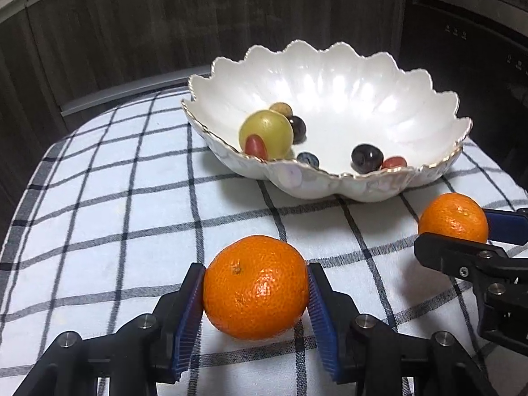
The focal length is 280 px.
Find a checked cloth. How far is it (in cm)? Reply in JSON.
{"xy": [127, 201], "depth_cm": 23.4}
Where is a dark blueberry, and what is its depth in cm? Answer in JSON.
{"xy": [366, 156], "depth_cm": 22.2}
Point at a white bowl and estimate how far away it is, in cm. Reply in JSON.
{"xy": [351, 100], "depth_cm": 33.0}
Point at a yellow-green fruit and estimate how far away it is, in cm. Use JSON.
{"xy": [266, 124], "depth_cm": 22.3}
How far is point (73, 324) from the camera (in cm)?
15.0
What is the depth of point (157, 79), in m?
0.623
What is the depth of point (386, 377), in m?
0.051
